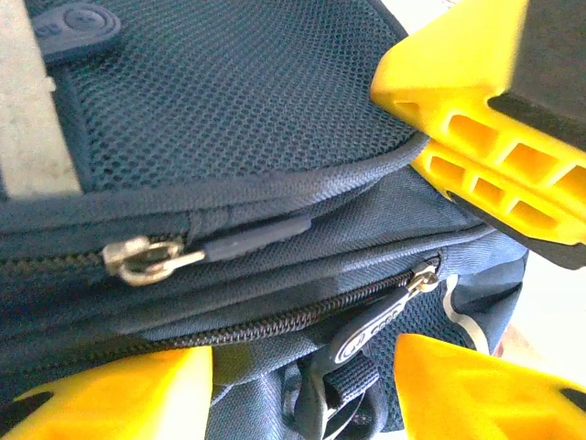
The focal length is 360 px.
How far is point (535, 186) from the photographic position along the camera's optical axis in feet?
0.239

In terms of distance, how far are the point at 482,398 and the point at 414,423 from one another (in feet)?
0.078

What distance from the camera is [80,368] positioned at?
2.92 inches

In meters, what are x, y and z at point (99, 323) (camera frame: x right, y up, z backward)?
(-0.040, -0.021, -0.072)

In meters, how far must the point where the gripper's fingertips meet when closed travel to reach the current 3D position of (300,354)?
0.006

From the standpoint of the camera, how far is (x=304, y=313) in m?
0.091

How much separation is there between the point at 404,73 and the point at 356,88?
15 millimetres

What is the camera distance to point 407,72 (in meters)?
0.082

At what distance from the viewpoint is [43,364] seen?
0.233ft

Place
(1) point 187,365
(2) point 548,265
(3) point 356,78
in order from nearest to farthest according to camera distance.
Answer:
(1) point 187,365
(3) point 356,78
(2) point 548,265

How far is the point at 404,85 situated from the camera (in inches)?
3.20

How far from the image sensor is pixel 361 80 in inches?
3.86

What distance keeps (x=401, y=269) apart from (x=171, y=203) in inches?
2.75

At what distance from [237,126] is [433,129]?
45 mm

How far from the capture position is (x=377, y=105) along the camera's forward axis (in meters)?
0.092

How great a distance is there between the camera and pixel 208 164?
0.238 ft

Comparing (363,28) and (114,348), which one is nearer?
(114,348)

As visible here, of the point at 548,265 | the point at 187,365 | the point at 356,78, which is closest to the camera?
the point at 187,365

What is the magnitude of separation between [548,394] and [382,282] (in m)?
0.048

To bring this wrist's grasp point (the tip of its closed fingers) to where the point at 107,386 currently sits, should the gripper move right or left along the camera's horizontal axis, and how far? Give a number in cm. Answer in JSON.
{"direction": "left", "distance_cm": 3.7}

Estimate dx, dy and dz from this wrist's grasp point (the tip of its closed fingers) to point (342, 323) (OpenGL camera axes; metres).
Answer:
(0.011, 0.006, -0.008)

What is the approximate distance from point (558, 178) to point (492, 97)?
2.2 cm

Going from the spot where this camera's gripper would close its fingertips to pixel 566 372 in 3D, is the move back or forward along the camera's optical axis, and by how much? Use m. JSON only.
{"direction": "forward", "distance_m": 0.282}

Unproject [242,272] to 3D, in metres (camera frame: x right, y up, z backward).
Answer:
(-0.013, -0.012, -0.082)

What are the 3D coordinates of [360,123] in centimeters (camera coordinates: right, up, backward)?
(1.5, 2.4, -8.8)
